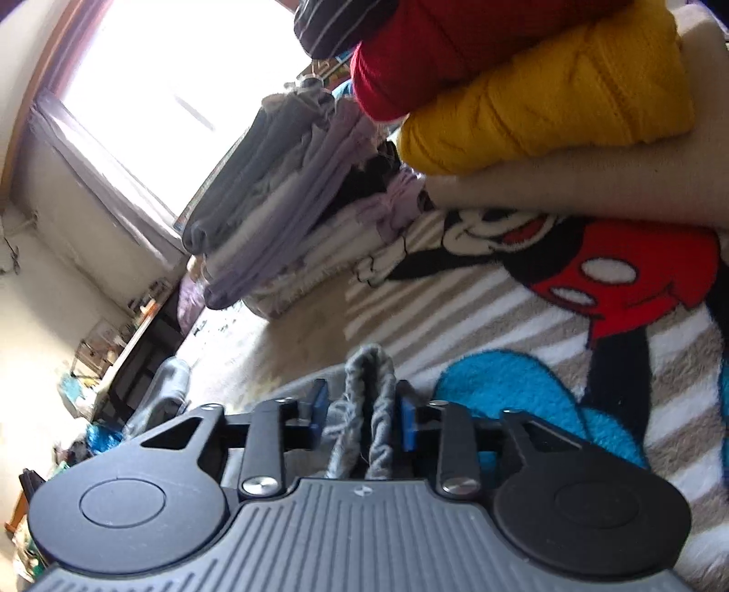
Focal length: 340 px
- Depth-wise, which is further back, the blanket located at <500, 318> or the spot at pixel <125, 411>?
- The spot at pixel <125, 411>.
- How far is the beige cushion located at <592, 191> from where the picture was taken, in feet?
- 0.4ft.
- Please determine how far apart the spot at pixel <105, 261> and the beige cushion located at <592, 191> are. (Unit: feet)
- 7.9ft.
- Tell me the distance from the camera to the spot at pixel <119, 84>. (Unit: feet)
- 4.0ft.
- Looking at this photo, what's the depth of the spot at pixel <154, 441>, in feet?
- 0.2ft.
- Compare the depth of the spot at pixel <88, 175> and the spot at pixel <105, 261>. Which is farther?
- The spot at pixel <105, 261>.
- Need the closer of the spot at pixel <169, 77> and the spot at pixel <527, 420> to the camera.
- The spot at pixel <527, 420>.
